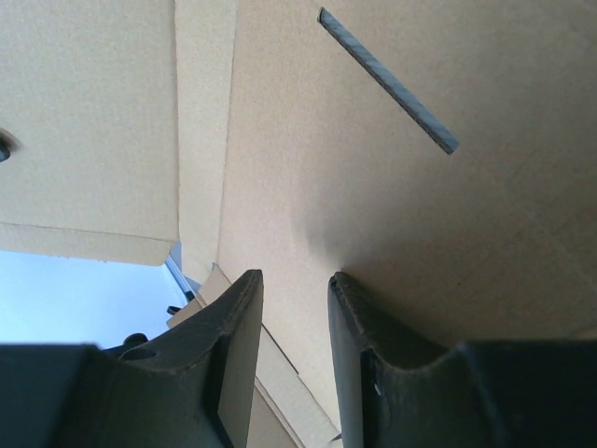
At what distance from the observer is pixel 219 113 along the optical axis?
0.577 feet

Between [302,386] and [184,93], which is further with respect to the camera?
[302,386]

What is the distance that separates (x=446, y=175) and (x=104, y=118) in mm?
167

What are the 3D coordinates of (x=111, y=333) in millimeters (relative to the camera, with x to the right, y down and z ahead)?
(-373, 219, 801)

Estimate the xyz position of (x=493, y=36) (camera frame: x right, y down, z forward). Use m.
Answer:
(0.032, -0.030, 0.065)

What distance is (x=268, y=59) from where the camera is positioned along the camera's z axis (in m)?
0.126

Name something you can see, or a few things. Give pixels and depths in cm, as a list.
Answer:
- cardboard (471, 187): 8.0 cm

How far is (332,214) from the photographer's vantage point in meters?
0.130

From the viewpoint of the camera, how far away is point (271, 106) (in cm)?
13.7

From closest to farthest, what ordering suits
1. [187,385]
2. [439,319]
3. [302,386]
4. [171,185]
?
[187,385] → [439,319] → [171,185] → [302,386]

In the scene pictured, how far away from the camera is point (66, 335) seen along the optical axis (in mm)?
750

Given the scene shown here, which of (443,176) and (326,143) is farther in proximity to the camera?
(326,143)

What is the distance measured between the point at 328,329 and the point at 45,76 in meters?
0.165

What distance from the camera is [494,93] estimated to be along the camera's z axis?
0.068 m

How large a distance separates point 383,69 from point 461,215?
0.115 ft

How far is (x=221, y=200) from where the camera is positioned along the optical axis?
0.781 ft

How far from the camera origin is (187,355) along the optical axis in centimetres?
7.1

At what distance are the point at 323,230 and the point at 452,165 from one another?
6.5cm
